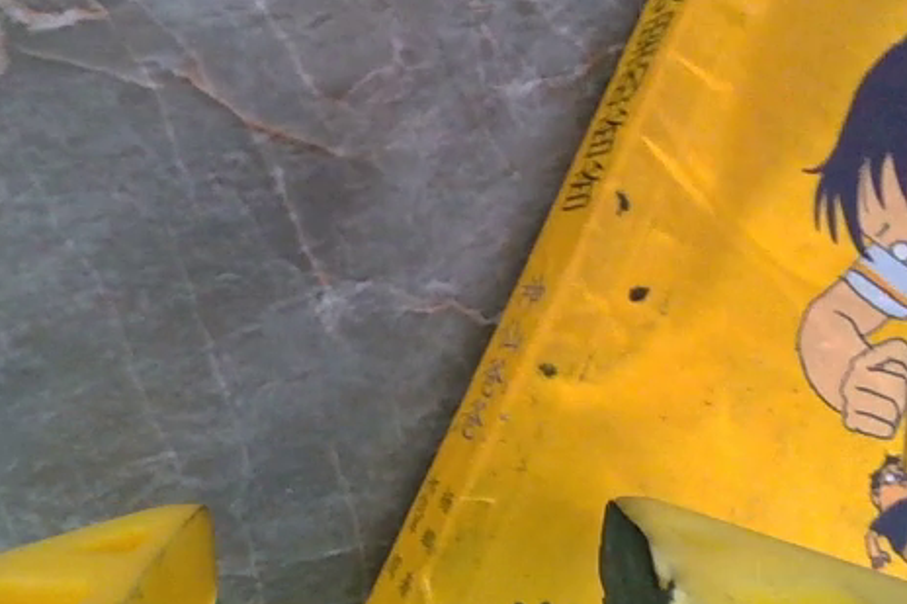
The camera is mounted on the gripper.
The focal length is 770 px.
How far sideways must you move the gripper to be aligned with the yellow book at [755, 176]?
Should be 47 millimetres right.

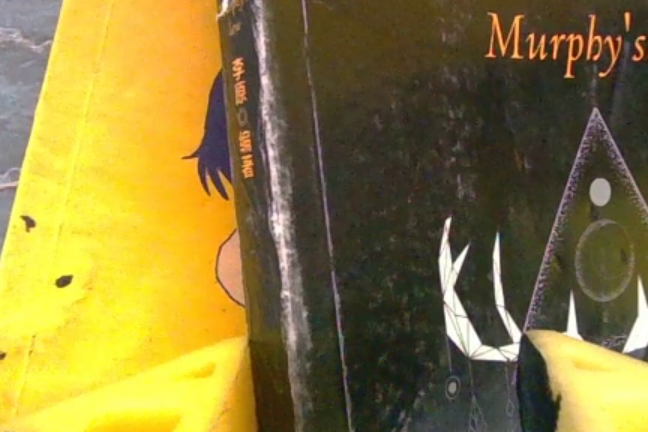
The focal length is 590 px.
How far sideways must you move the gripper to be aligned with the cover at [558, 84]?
Should be 29 millimetres right.

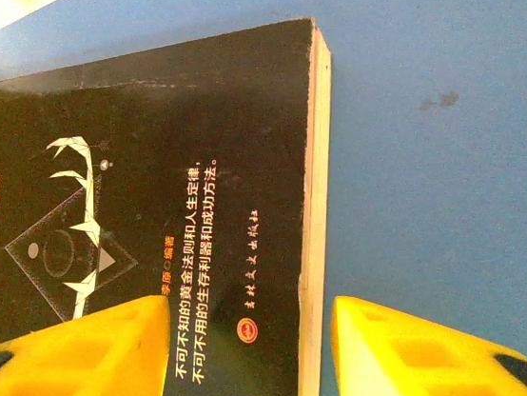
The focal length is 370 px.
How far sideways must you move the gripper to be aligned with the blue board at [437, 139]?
Should be 52 millimetres right.

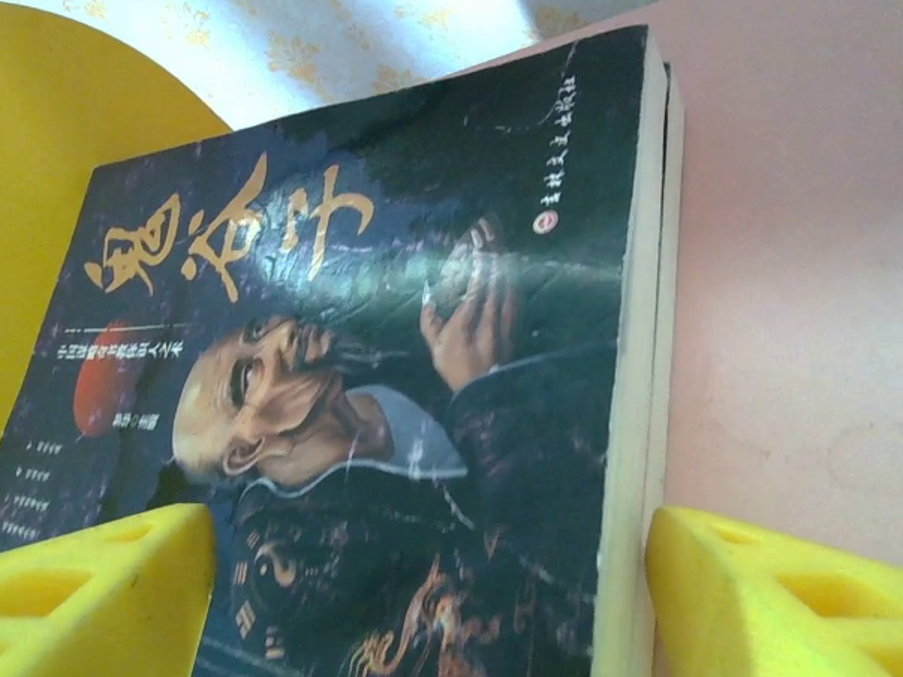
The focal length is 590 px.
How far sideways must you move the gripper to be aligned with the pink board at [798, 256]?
Should be 77 millimetres right.

